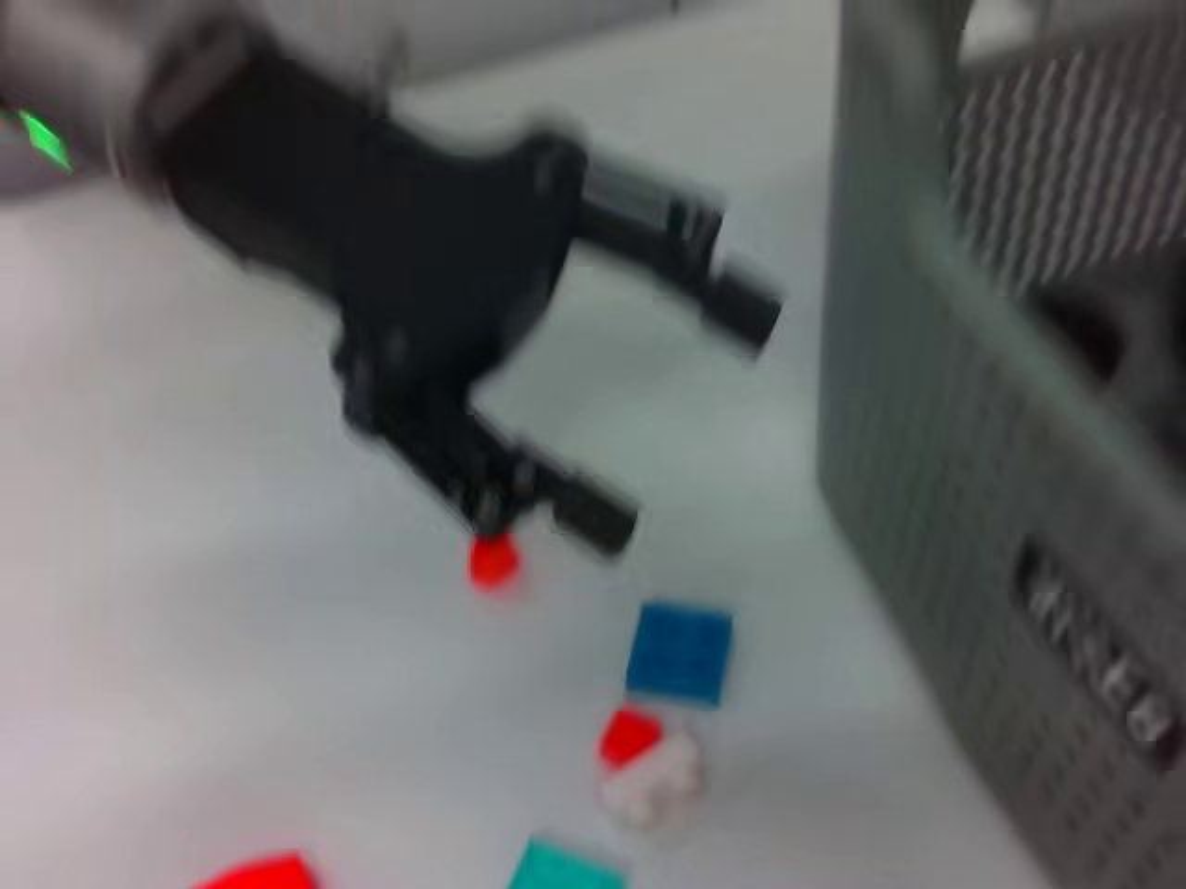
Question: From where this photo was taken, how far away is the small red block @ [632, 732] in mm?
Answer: ~359 mm

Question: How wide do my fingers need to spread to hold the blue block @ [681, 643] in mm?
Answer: ~31 mm

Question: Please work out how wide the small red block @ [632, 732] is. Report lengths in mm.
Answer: ~21 mm

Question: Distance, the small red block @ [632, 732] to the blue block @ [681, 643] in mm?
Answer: ~36 mm

